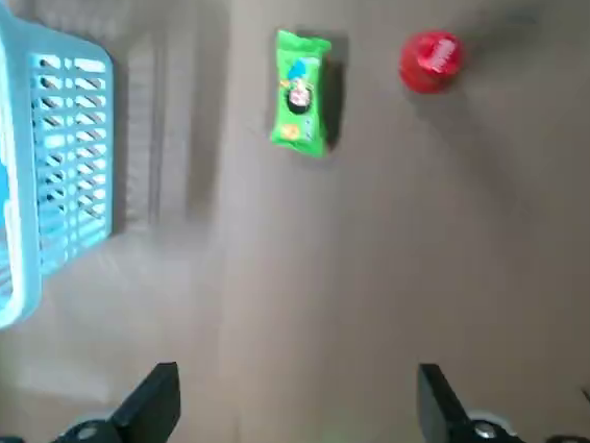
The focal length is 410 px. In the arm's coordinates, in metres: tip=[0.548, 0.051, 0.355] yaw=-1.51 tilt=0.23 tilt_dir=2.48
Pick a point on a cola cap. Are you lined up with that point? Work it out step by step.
Cola cap: at (431, 60)
Where the gripper would land: (361, 189)
Gap right in the image ≈ 0.056 m
Gap up in the image ≈ 0.126 m
Image right, in the arm's axes = (cos(yaw), sin(yaw)) = (cos(-1.51), sin(-1.51)) = (0.061, -0.998)
Image up, in the arm's axes = (-sin(yaw), cos(yaw)) = (0.998, 0.061)
Move = gap right × image right + gap up × image up = 0.056 × (0.061, -0.998) + 0.126 × (0.998, 0.061) = (0.129, -0.048) m
Goal = tip + move = (0.548, 0.051) + (0.129, -0.048) = (0.677, 0.003) m
Distance to move = √(0.129² + (-0.048)²) = 0.138 m
Lined up (within 0.02 m)? 0.138 ≥ 0.02, so no
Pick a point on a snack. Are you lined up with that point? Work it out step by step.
Snack: at (301, 106)
Where the gripper would land: (361, 189)
Gap right in the image ≈ -0.064 m
Gap up in the image ≈ 0.096 m
Image right, in the arm's axes = (cos(yaw), sin(yaw)) = (cos(-1.51), sin(-1.51)) = (0.061, -0.998)
Image up, in the arm's axes = (-sin(yaw), cos(yaw)) = (0.998, 0.061)
Move = gap right × image right + gap up × image up = -0.064 × (0.061, -0.998) + 0.096 × (0.998, 0.061) = (0.092, 0.070) m
Goal = tip + move = (0.548, 0.051) + (0.092, 0.070) = (0.640, 0.121) m
Distance to move = √(0.092² + 0.070²) = 0.116 m
Lined up (within 0.02 m)? 0.116 ≥ 0.02, so no
